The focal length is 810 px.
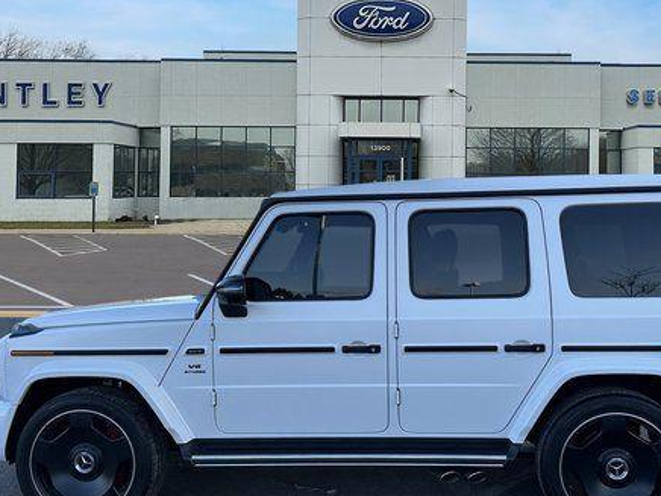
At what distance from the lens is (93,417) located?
454 centimetres

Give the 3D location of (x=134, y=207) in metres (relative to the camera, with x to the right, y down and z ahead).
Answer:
(-10.27, -2.14, 43.27)

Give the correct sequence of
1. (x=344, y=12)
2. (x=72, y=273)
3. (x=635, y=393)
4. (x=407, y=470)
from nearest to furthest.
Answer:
(x=635, y=393) < (x=407, y=470) < (x=72, y=273) < (x=344, y=12)

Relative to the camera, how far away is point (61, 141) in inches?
1575

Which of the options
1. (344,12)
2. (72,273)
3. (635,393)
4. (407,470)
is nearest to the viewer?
(635,393)

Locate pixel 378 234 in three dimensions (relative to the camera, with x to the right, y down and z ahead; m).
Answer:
(0.27, -0.08, 4.48)

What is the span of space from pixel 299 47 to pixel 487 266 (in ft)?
111

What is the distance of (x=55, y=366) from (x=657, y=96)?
40.6 metres

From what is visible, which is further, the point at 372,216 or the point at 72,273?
the point at 72,273

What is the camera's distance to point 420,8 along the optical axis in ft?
118

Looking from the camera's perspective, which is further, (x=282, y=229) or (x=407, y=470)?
(x=407, y=470)

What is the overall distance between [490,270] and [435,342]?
0.50 metres

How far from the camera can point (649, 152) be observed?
37.3 m

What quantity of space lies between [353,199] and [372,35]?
33224 mm

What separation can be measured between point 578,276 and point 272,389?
5.81ft

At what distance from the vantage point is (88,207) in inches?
1556

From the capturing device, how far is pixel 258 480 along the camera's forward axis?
536cm

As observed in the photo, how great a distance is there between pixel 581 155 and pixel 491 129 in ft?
15.1

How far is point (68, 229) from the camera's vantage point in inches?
1366

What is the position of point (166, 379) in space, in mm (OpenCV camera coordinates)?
(-903, 728, 4504)

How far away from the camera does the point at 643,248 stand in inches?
167

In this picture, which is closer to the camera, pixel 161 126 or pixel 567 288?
pixel 567 288

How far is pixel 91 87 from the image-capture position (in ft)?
142
